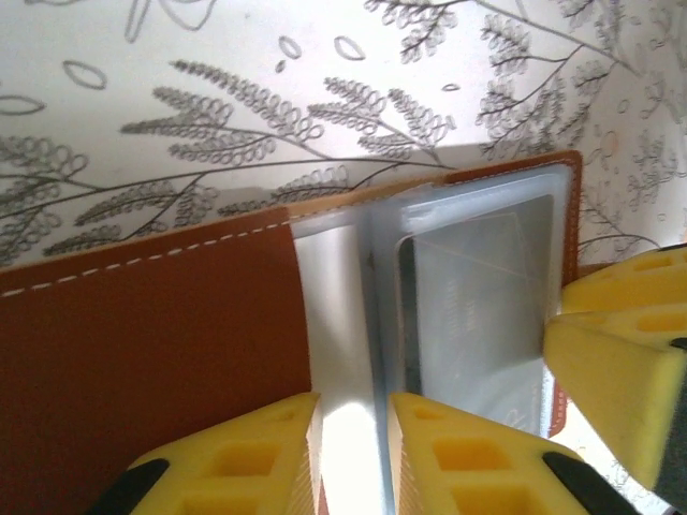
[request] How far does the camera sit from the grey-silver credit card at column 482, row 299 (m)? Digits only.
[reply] 0.102
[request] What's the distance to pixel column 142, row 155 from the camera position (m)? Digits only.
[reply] 0.069
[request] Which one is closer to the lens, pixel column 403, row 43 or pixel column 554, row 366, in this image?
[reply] pixel column 403, row 43
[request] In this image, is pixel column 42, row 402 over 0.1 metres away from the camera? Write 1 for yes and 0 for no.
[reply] 0
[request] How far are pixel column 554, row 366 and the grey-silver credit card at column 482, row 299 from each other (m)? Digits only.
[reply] 0.035
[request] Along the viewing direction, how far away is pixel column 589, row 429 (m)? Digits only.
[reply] 0.183
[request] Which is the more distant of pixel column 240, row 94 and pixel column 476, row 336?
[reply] pixel column 476, row 336
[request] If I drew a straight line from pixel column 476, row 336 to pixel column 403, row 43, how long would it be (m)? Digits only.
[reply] 0.071
